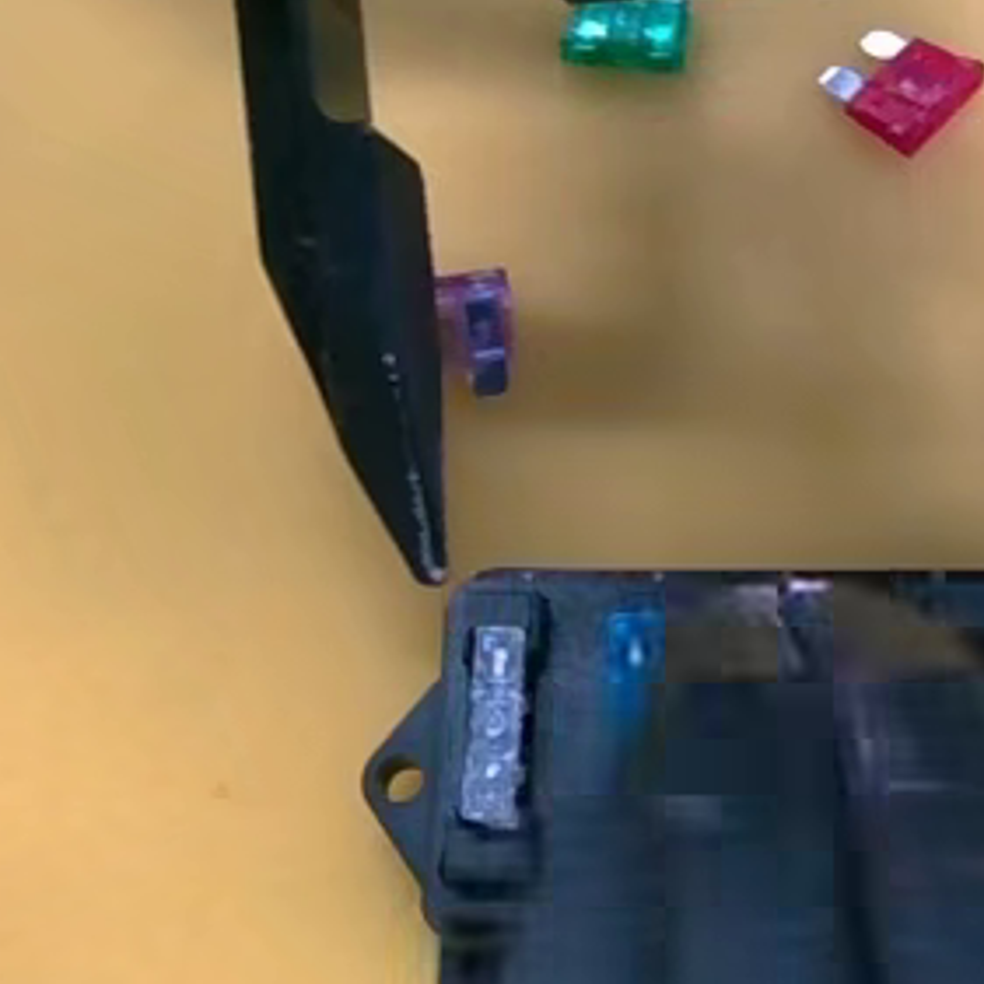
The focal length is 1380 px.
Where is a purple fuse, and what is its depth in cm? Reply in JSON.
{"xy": [474, 302], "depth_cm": 17.9}
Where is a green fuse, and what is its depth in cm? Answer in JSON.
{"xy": [614, 33], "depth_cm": 20.1}
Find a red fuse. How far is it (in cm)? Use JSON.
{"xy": [926, 78], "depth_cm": 19.7}
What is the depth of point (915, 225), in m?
0.19
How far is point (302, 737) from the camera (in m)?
0.16
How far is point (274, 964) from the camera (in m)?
0.15
